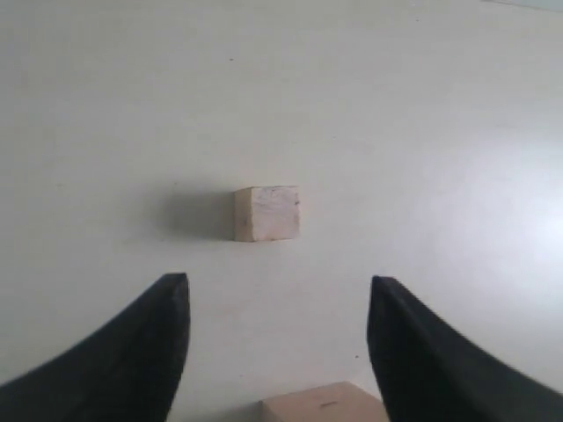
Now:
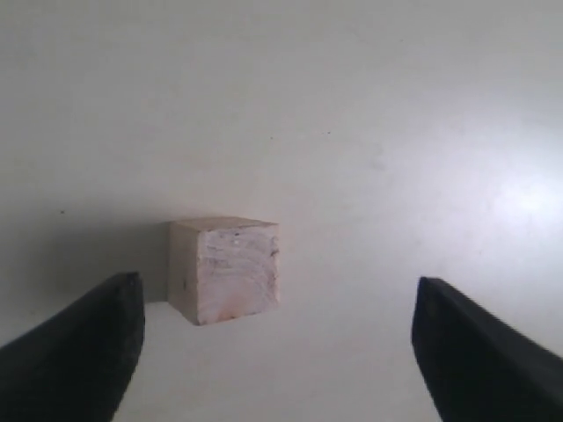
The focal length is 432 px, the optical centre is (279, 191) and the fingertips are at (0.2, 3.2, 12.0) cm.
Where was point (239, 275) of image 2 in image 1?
[276, 214]
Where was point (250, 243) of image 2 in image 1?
[282, 196]
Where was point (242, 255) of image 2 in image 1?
[278, 203]
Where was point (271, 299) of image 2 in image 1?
[296, 230]
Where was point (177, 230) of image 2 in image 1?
[238, 194]
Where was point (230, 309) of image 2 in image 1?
[272, 234]
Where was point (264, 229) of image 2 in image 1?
[290, 188]
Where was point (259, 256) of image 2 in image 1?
[287, 204]
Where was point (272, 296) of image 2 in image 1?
[296, 229]
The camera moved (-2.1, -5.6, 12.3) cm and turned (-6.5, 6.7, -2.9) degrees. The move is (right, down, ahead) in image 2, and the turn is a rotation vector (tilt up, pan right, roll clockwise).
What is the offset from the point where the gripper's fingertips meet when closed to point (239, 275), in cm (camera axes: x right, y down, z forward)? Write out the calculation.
In image 1: (276, 214)
Lens distortion: small
Without the rotation = (276, 214) rotated by (6.5, -6.7, 2.9) degrees = (225, 163)
Parallax in y = 163 - 275 = -112 px
Pixels from centre = 163 - 191 = -28 px
Depth = (focal length * move down - pixels from centre * move ahead) / parallax = (432 * (-5.6) - (-28) * 12.3) / (-112) = (-2419.2 - (-344.4)) / (-112) = -2074.8 / (-112) = 18.5 cm
Right of the camera = (x - centre x) * depth / focal length = (239 - 279) * 18.5 / 432 = -1.7 cm
Down from the camera = (y - centre y) * depth / focal length = (275 - 191) * 18.5 / 432 = 3.6 cm
From the fingertips = (right, down, depth) - fingertips = (-1.7, 3.6, 18.5) - (0.2, 3.2, 12.0) = (-1.9, 0.4, 6.5) cm
Would closing now pinch that exact spot? no
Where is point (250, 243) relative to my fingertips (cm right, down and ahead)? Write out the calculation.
In image 1: (282, 196)
Lens distortion: small
Without the rotation = (282, 196) rotated by (6.5, -6.7, 2.9) degrees = (232, 146)
Parallax in y = 146 - 243 = -97 px
Pixels from centre = 146 - 191 = -45 px
Depth = (focal length * move down - pixels from centre * move ahead) / parallax = (432 * (-5.6) - (-45) * 12.3) / (-97) = (-2419.2 - (-553.5)) / (-97) = -1865.7 / (-97) = 19.2 cm
Right of the camera = (x - centre x) * depth / focal length = (250 - 279) * 19.2 / 432 = -1.3 cm
Down from the camera = (y - centre y) * depth / focal length = (243 - 191) * 19.2 / 432 = 2.3 cm
From the fingertips = (right, down, depth) - fingertips = (-1.3, 2.3, 19.2) - (0.2, 3.2, 12.0) = (-1.5, -0.9, 7.2) cm
Would closing now pinch that exact spot? no
